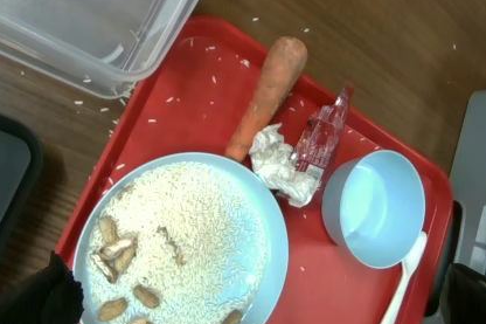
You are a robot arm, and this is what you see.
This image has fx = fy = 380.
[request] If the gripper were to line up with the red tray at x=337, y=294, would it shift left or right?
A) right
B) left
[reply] A
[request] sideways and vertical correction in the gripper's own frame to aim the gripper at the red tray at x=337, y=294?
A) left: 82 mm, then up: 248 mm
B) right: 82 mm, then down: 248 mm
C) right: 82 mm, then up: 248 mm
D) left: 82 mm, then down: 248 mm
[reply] B
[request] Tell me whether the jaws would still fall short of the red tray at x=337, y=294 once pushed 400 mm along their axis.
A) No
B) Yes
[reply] A
